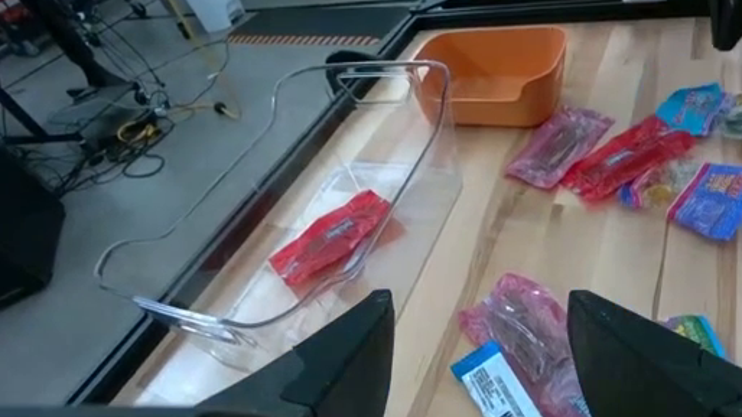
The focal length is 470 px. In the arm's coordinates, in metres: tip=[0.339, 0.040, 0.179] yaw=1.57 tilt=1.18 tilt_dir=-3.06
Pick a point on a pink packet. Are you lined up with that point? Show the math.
Pink packet: at (566, 137)
Going straight down, the gripper lands: below the image
Offset right in the image: about 0.074 m
Offset up in the image: about 0.304 m
Image right, in the arm's axes = (cos(yaw), sin(yaw)) = (cos(1.57), sin(1.57)) = (0.001, 1.000)
Image up, in the arm's axes = (-sin(yaw), cos(yaw)) = (-1.000, 0.001)
Move = offset right * image right + offset up * image up = 0.074 * (0.001, 1.000) + 0.304 * (-1.000, 0.001) = (-0.304, 0.074) m
Goal = tip + move = (0.339, 0.040) + (-0.304, 0.074) = (0.035, 0.114) m
Length of the move = sqrt((-0.304)^2 + 0.074^2) = 0.313 m
Lined up (within 0.02 m)? 0.313 >= 0.02, so no
